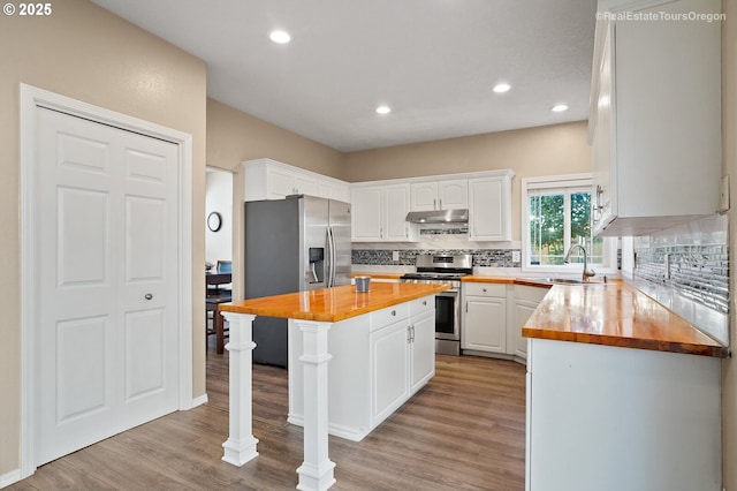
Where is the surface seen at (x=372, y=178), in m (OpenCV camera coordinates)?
(0.06, -0.98, 5.88)

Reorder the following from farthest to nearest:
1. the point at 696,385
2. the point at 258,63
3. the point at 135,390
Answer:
the point at 258,63
the point at 135,390
the point at 696,385

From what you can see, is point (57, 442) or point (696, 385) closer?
point (696, 385)

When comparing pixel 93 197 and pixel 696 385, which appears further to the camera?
pixel 93 197

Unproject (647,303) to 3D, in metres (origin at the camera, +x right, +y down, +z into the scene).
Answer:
(1.62, 0.34, 2.35)

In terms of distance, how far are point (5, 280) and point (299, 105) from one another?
284 cm

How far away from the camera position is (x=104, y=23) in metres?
2.48

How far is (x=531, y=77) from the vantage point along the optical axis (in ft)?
11.3

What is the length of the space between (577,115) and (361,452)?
4076 mm

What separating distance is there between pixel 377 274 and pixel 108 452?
348 cm

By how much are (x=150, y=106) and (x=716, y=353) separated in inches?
128

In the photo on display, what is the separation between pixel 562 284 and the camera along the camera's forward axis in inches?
148

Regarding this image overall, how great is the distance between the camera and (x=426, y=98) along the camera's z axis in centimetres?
392

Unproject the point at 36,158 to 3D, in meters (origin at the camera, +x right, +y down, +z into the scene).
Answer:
(-1.79, -0.47, 2.17)

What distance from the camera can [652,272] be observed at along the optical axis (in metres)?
2.45

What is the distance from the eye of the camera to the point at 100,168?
2484 mm

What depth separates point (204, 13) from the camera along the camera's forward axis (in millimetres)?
2496

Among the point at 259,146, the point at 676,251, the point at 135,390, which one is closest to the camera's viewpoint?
the point at 676,251

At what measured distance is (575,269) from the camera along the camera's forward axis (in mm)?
4699

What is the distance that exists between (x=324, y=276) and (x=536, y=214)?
270 cm

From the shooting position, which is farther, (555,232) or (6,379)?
(555,232)

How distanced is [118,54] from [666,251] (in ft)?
11.1

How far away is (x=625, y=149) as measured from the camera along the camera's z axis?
4.96 feet
